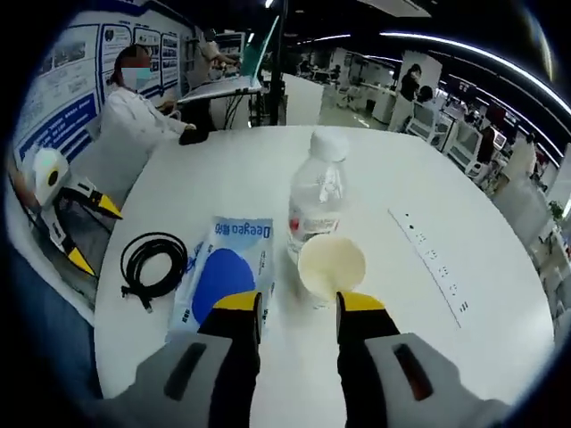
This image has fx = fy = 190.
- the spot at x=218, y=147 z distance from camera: 485 millimetres
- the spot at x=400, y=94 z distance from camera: 2451 millimetres
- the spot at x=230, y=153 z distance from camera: 459 millimetres
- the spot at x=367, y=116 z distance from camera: 3791 millimetres
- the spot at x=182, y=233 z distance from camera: 270 millimetres
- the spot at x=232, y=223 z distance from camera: 266 millimetres
